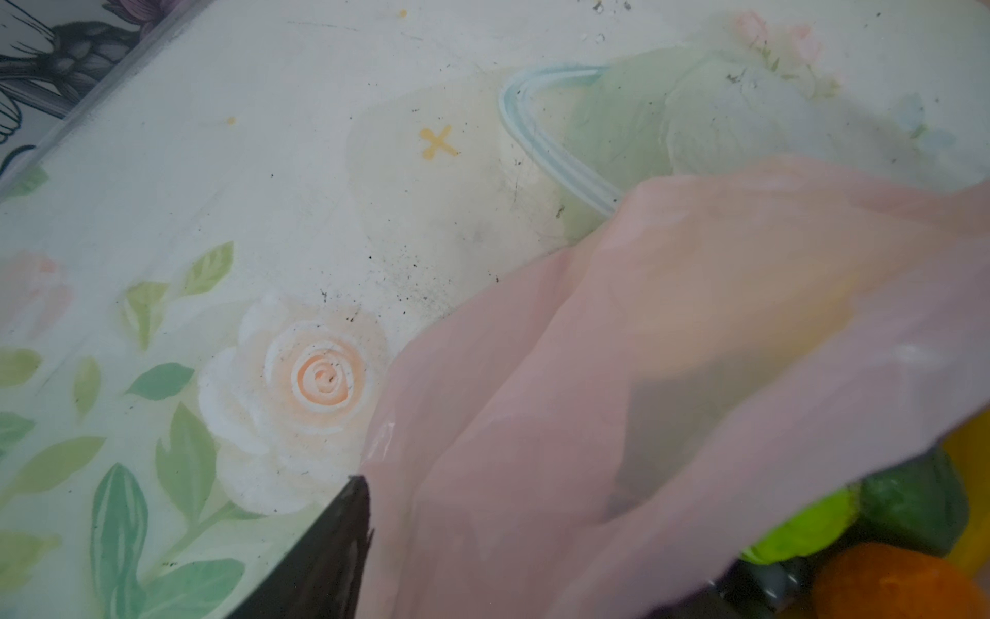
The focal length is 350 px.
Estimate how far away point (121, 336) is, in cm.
16.9
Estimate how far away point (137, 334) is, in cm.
16.9
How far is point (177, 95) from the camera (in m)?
0.191
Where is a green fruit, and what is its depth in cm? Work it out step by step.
Location: (823, 521)
Endpoints: (762, 564), (856, 499)
Apparent size = √((856 - 762)² + (564 - 499)²) = 114 px
Real size ≈ 4.0 cm
Depth = focal length × real size / apparent size = 350 × 4.0 / 114 = 12.3 cm
